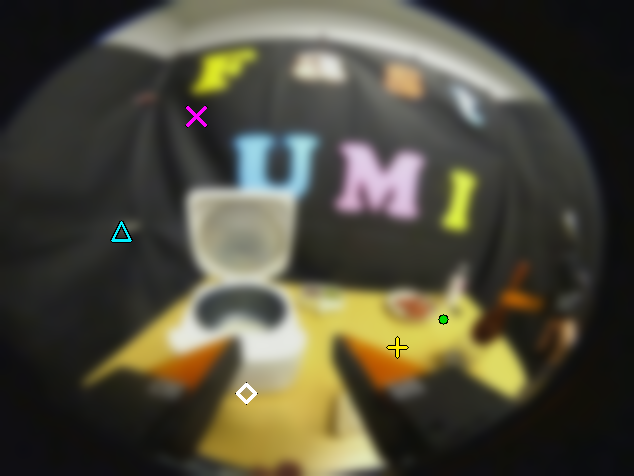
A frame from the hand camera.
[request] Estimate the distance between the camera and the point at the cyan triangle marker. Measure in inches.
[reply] 24.4 inches
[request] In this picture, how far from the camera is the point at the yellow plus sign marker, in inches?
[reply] 18.9 inches
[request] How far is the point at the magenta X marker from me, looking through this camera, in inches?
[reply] 25.3 inches
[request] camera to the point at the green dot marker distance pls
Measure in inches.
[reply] 24.5 inches
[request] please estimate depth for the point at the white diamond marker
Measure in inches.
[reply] 11.6 inches
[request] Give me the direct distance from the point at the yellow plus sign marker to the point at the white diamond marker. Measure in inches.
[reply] 15.9 inches
